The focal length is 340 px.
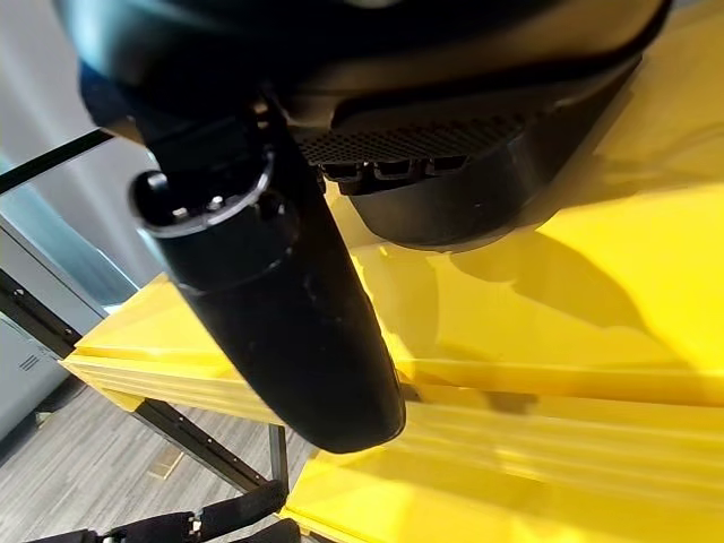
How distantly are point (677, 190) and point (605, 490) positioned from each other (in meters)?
0.12

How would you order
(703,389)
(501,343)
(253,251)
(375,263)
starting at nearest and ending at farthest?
(253,251), (703,389), (501,343), (375,263)

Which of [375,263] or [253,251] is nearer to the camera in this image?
[253,251]

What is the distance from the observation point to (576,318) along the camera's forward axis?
0.12m

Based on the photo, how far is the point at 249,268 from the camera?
0.07 meters

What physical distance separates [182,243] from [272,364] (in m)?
0.03

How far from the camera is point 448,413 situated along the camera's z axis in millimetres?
127

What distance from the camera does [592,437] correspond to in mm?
107

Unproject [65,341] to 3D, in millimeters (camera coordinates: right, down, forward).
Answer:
(-465, 93, 535)

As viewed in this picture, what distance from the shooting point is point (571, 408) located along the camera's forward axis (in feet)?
0.35

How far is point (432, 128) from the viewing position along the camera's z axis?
0.210 ft

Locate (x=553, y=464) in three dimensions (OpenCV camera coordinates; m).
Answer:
(0.071, 0.067, 0.126)

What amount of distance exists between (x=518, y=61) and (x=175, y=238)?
0.06 metres

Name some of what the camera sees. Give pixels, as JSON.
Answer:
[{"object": "dark frame bar", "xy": [191, 437]}]

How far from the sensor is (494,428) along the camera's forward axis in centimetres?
12.3

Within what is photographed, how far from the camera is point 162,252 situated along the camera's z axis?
6.3 cm

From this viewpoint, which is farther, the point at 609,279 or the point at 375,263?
the point at 375,263
